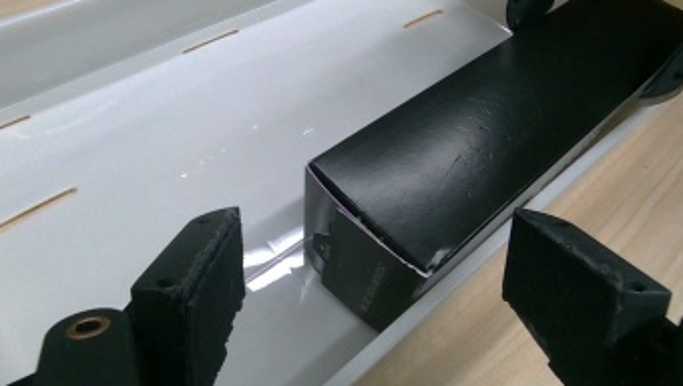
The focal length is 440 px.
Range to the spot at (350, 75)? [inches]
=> About 9.5in.
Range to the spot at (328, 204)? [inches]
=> About 5.1in.
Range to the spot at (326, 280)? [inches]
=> About 6.3in.
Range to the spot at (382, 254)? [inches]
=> About 4.8in.
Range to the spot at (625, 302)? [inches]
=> About 2.6in.
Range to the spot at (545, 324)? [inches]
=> About 3.3in.
